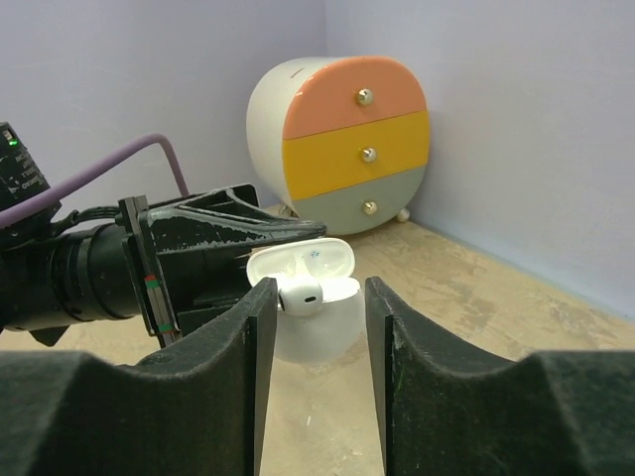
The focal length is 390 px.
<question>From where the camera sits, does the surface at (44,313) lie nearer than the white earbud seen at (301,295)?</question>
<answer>no</answer>
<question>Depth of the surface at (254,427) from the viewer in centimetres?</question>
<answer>9.8 cm</answer>
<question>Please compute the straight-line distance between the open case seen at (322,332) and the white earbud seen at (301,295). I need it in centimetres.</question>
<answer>1.8 cm</answer>
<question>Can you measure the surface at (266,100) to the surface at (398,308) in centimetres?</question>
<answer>48.5 cm</answer>
